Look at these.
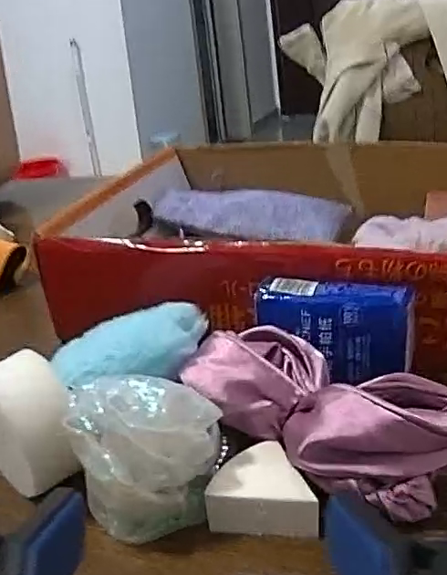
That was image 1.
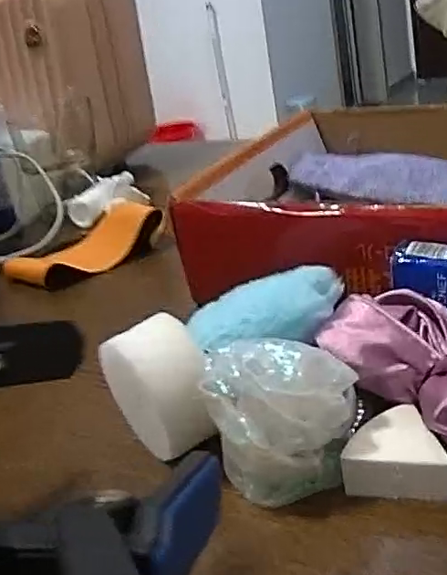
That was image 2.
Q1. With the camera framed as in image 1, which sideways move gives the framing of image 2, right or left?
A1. left

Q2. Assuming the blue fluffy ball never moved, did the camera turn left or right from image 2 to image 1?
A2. right

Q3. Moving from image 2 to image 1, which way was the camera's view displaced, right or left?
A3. right

